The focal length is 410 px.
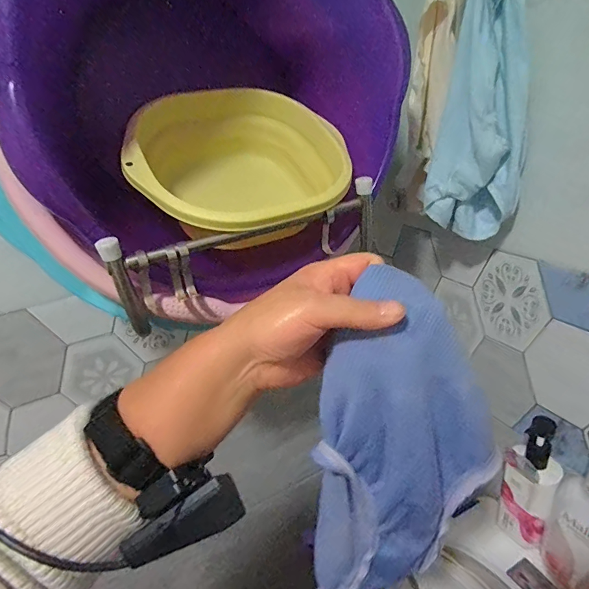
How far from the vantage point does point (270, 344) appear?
26.2cm

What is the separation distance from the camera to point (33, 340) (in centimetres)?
59.7

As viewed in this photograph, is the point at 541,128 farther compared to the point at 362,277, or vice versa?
the point at 541,128

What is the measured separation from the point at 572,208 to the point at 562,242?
43 millimetres

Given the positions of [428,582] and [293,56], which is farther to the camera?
[428,582]

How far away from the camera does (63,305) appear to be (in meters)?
0.596

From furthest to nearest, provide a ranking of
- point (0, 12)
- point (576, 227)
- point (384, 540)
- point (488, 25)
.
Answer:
point (576, 227)
point (488, 25)
point (384, 540)
point (0, 12)

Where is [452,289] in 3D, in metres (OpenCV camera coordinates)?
(0.272, -0.008, 0.697)

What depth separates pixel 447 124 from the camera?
50.5cm

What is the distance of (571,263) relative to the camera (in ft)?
1.674

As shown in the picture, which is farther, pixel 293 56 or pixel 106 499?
pixel 293 56

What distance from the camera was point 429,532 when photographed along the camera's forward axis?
0.332 meters

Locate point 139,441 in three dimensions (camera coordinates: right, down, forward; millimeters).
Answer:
(-99, 93, 258)

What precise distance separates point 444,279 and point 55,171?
59.8cm

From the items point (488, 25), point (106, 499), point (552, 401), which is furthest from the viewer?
point (552, 401)

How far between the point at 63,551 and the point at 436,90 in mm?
616

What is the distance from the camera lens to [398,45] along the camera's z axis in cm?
40.9

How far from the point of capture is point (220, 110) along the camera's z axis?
0.482 metres

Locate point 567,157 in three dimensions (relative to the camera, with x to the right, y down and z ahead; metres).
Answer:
(0.337, -0.169, 0.498)

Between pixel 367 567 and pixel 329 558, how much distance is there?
0.035m

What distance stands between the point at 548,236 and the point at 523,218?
4.0 cm

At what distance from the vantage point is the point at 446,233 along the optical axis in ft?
2.227

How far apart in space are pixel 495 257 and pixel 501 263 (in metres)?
0.013
